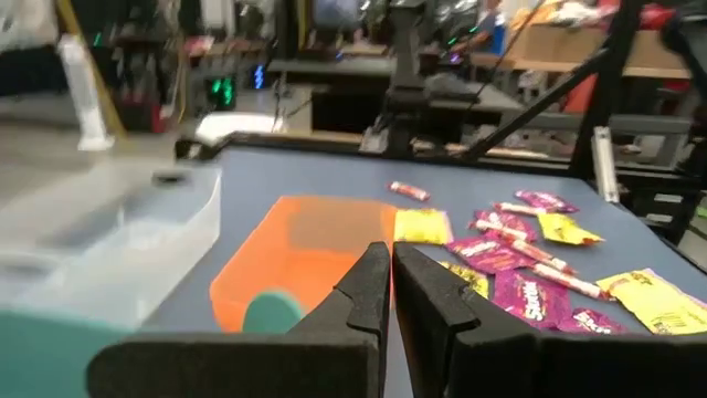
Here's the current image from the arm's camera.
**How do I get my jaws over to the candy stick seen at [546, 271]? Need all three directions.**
Go 19.8 cm to the right, 14.9 cm down and 24.6 cm forward.

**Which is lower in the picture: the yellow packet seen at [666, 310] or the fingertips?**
In the picture, the yellow packet seen at [666, 310] appears lower than the fingertips.

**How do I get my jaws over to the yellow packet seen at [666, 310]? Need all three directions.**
Go 29.0 cm to the right, 15.9 cm down and 19.2 cm forward.

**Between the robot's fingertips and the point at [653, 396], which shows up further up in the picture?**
The robot's fingertips are further up in the picture.

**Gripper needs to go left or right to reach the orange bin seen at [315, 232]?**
Left, no doubt.

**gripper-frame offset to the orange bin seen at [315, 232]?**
Measured from the fingertips in the gripper's own frame, the orange bin seen at [315, 232] lies 5.7 cm to the left, 11.5 cm down and 27.4 cm forward.

